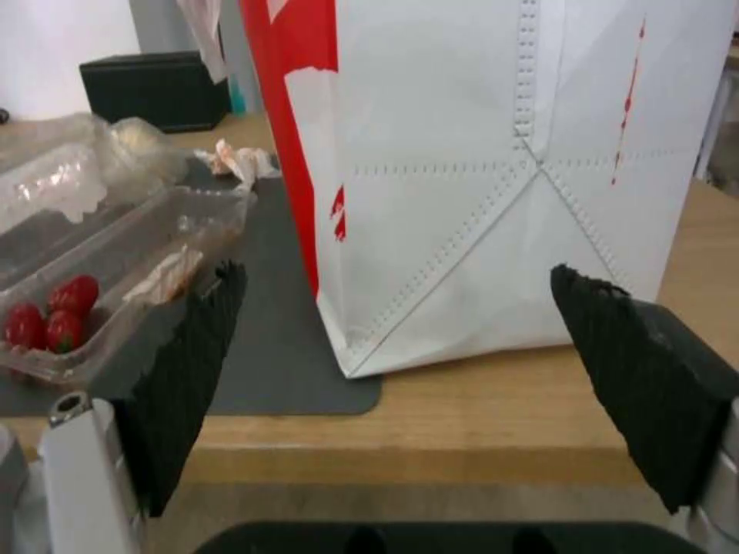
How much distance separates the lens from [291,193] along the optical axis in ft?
0.787

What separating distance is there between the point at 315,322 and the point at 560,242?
0.548 feet

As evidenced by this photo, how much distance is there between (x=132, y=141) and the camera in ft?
1.467

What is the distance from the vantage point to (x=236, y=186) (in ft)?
1.503

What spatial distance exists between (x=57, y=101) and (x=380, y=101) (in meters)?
0.951

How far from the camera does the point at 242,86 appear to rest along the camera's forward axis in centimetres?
124.9

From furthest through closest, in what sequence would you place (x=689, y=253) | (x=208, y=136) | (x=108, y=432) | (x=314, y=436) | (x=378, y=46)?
(x=208, y=136), (x=689, y=253), (x=314, y=436), (x=378, y=46), (x=108, y=432)

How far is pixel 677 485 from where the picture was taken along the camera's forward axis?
0.079m

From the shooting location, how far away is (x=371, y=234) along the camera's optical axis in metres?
0.203

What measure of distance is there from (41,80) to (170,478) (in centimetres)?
102.7

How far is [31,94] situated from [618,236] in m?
1.088

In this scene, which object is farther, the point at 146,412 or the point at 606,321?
the point at 606,321

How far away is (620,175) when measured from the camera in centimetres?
20.0

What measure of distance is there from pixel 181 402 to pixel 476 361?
7.79 inches

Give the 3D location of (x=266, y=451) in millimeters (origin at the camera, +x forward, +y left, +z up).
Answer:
(212, 59, -74)

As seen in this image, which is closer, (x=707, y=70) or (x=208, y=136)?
(x=707, y=70)

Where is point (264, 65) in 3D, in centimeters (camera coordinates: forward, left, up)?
(21.9, 6.2, 9.3)

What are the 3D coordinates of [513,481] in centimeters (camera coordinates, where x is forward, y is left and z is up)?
(21.2, -8.1, -8.7)

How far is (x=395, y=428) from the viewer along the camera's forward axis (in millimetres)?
215

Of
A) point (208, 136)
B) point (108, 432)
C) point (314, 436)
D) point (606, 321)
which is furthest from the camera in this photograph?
point (208, 136)

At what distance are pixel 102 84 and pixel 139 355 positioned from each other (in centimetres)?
74.9

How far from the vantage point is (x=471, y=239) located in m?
0.204

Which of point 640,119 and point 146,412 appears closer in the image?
point 146,412
